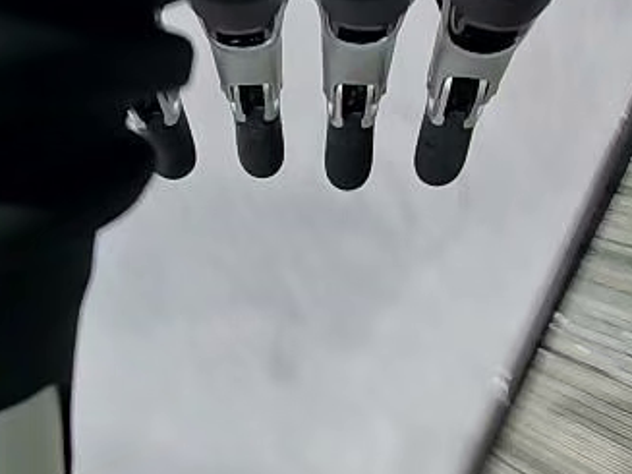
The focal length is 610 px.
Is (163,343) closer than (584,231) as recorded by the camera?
Yes

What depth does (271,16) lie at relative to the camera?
0.446 feet

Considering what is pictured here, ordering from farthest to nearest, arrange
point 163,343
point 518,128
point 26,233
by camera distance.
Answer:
1. point 518,128
2. point 163,343
3. point 26,233

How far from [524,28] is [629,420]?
1.840ft

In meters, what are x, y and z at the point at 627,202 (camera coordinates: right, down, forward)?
(0.327, -0.034, 0.655)

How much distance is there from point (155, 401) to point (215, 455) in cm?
7.1

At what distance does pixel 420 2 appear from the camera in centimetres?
39.7

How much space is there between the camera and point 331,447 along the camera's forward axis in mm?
468

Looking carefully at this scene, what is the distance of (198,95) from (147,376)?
156mm

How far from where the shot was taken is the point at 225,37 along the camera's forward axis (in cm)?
14.0

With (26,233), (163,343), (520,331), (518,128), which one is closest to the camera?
(26,233)

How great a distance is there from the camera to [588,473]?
579 mm

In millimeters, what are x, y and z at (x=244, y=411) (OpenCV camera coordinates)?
(-47, 117, 395)

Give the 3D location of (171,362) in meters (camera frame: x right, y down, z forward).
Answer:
(-0.084, 0.073, 0.346)

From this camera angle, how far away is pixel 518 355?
625mm

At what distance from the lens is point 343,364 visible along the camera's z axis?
1.475ft

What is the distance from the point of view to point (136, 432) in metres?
0.343

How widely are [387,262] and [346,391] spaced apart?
106mm

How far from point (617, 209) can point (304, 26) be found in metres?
0.459

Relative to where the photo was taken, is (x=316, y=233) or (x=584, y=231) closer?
(x=316, y=233)

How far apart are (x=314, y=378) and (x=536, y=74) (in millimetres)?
293

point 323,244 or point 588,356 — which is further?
point 588,356

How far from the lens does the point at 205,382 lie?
367 mm
